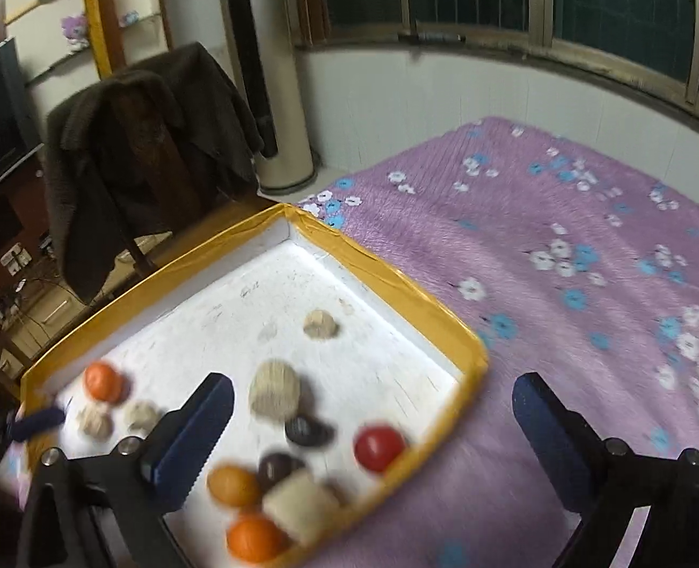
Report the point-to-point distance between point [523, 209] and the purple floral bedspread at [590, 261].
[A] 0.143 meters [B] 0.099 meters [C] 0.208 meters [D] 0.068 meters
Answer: B
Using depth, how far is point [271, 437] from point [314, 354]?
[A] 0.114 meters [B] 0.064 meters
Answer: B
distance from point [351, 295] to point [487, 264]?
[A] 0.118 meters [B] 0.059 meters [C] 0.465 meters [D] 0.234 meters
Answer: A
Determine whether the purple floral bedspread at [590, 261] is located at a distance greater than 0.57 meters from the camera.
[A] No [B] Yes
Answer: A
